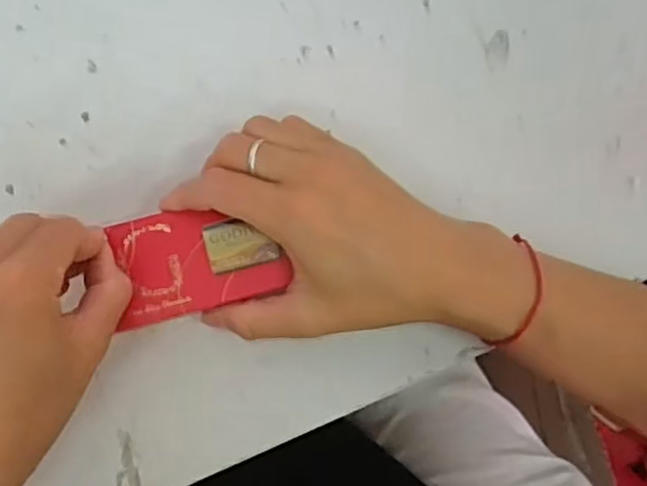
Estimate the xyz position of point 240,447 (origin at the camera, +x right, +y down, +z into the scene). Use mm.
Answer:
(-44, 102, 346)

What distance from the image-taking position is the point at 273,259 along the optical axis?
1.044 feet

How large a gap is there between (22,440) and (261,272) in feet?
0.405

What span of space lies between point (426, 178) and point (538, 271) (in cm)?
8.0

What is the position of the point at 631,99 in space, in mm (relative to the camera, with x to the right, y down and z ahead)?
(162, -78, 376)

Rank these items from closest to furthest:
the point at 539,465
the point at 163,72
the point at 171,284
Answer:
the point at 171,284
the point at 163,72
the point at 539,465

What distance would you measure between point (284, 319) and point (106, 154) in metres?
0.137

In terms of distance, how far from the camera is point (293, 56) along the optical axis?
1.210 ft

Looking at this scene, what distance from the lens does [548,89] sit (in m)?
0.375

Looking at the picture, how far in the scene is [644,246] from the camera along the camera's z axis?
365 millimetres

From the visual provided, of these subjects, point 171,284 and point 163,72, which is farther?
point 163,72

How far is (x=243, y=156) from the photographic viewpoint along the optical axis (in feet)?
1.001

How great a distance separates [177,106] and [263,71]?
51 mm

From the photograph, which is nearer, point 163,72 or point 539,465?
point 163,72

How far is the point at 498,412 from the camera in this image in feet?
1.841

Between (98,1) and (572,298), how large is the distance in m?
0.293

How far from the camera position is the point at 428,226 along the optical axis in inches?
12.16

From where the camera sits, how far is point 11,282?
24.1cm

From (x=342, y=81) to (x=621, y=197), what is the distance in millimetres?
158

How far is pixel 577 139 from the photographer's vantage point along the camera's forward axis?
1.220 feet

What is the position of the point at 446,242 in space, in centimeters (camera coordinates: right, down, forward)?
(5.3, -0.1, 30.7)

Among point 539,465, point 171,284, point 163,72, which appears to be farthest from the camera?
point 539,465
